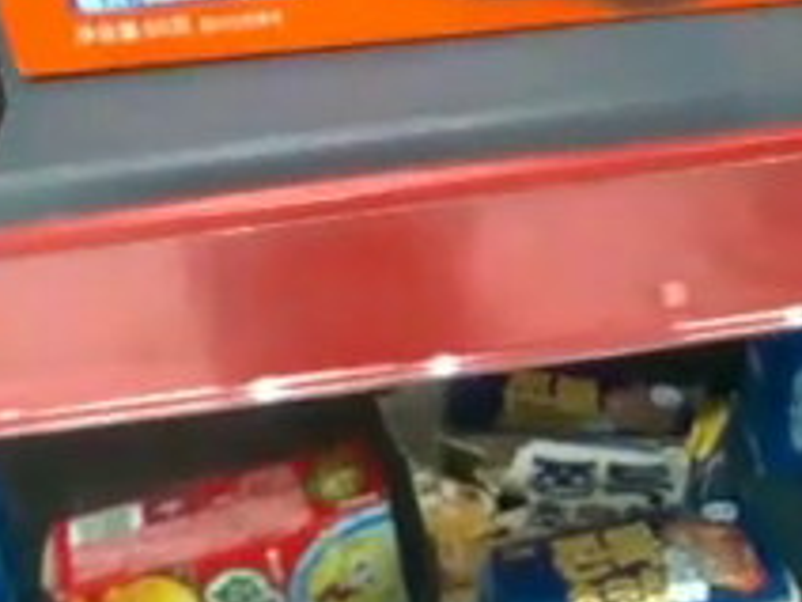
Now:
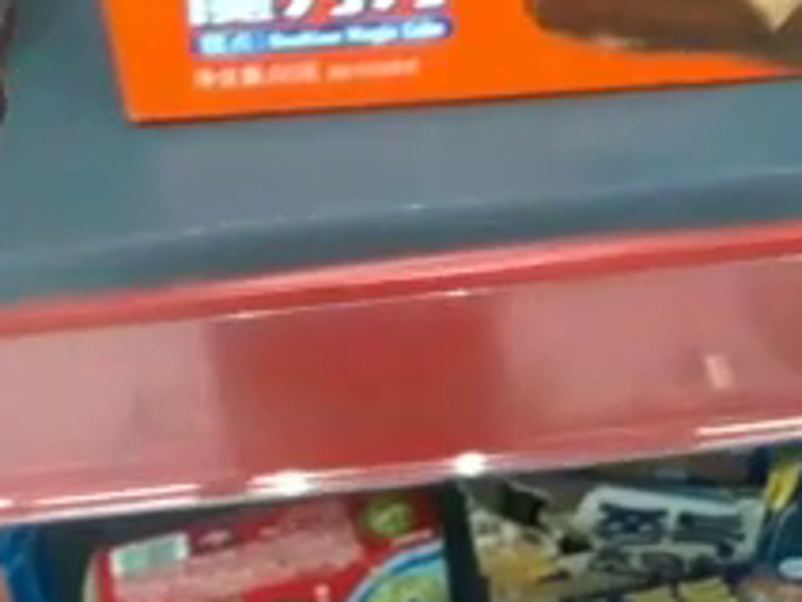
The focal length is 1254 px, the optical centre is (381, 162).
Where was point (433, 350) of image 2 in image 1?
[293, 273]
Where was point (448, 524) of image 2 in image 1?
[392, 483]
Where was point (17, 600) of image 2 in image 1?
out of view
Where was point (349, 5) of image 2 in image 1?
out of view
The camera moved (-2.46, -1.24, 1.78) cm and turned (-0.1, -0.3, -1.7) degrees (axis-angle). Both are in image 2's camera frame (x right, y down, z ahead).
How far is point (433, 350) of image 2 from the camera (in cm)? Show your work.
Match in image 1: (293, 273)
Lens distortion: small
Without the rotation = (293, 273) rotated by (0.1, 0.3, 1.7) degrees = (296, 268)
Disparity in x = 296 − 433 = -137 px
Pixels from centre = 296 − 381 = -85 px
Depth = (focal length × move right − pixels from centre × move ahead) ÷ disparity = (1254 × (-2.46) − (-85) × 1.78) ÷ (-137) = (-3084.84 − (-151.3)) ÷ (-137) = -2933.54 ÷ (-137) = 21.4 cm
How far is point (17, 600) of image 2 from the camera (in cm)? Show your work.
Match in image 1: out of view, so can't triangulate
Depth ≈ 52.4 cm
